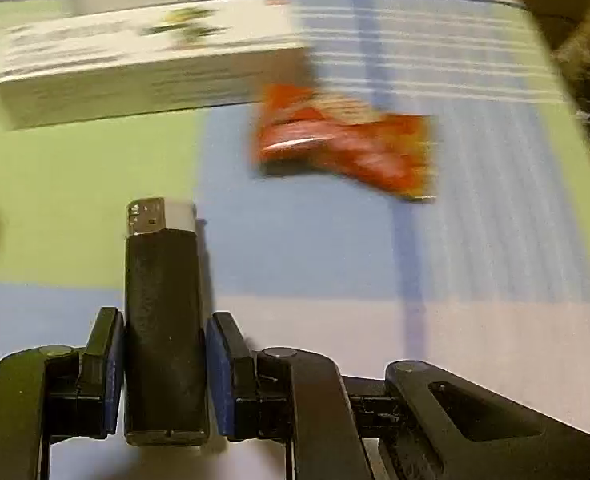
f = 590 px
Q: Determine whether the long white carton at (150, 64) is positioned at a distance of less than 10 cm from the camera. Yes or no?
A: no
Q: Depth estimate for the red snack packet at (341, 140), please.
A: about 21.3 cm
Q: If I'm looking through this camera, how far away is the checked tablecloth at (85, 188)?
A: about 21.3 cm
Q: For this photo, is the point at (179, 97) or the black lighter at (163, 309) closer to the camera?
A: the black lighter at (163, 309)
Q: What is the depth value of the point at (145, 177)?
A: about 21.8 cm
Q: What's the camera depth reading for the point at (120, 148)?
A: about 22.5 cm
